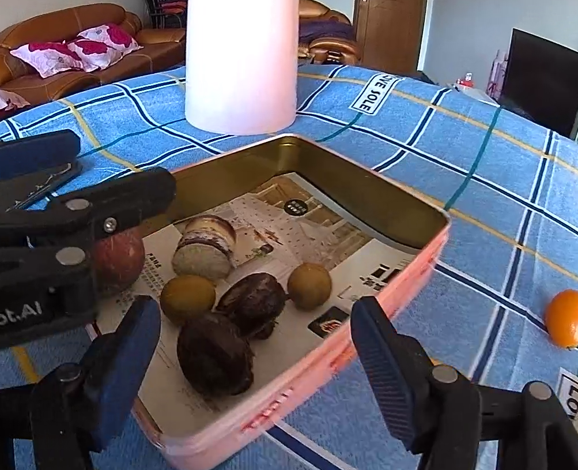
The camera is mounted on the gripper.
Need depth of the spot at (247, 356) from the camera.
Maybe 5.8 inches.
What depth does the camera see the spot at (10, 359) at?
Roughly 5.5 inches.
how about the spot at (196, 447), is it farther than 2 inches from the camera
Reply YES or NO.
YES
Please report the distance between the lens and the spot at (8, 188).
About 9.7 inches.
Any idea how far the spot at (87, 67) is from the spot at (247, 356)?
Straight line: 97.6 inches.
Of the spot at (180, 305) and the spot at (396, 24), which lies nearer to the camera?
Should be the spot at (180, 305).
